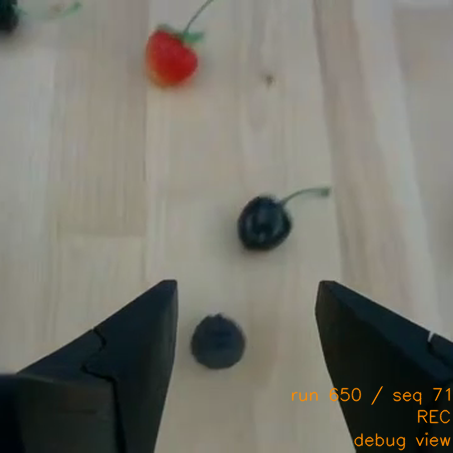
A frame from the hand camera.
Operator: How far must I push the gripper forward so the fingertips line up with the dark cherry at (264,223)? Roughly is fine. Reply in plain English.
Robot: The forward offset of the dark cherry at (264,223) from the gripper's fingertips along the tool axis is 75 mm.
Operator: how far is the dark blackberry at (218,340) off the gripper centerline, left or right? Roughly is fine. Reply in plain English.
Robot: The arm's lateral step to align the jaws with the dark blackberry at (218,340) is 8 mm to the left.
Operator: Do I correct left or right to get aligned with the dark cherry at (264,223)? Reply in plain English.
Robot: In this image, the dark cherry at (264,223) sits on the gripper's right.
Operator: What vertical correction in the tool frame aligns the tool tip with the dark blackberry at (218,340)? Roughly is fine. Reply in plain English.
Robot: To line the gripper up with the dark blackberry at (218,340) in its own frame, it must move 47 mm down.
